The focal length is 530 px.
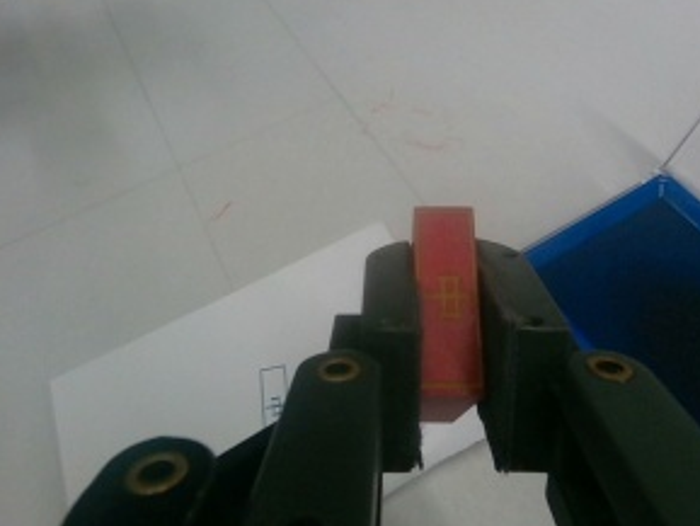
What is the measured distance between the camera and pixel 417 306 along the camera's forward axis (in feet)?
0.275

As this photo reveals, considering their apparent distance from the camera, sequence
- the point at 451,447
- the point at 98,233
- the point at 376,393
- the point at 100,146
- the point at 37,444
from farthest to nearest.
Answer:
1. the point at 100,146
2. the point at 98,233
3. the point at 37,444
4. the point at 451,447
5. the point at 376,393

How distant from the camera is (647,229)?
192 mm

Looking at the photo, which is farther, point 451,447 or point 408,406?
point 451,447

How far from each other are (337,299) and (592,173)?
5.05 inches

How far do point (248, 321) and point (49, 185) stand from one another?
14.3 cm

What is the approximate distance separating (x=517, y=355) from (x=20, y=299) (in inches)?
9.47

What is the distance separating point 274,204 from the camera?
25.0 cm

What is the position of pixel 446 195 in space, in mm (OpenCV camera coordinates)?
(45, -31, 237)

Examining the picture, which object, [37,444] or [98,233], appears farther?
[98,233]

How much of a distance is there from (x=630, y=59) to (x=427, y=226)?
0.774ft

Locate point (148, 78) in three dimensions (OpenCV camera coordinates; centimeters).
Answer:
(-11.7, -10.8, 31.7)

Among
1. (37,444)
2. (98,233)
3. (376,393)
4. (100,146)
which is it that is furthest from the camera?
(100,146)

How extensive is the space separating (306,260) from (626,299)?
0.418 feet

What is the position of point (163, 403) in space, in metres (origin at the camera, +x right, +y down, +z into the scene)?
(-0.070, 0.053, 0.205)

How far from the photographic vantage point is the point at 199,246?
0.244 metres

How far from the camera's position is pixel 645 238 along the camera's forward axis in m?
0.191

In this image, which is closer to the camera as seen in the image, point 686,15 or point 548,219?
point 548,219

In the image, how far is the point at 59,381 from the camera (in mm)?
218

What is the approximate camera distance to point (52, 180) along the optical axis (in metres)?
0.283

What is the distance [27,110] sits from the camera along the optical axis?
1.041 feet

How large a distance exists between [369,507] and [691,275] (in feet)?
0.587

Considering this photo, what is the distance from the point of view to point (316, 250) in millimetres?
232
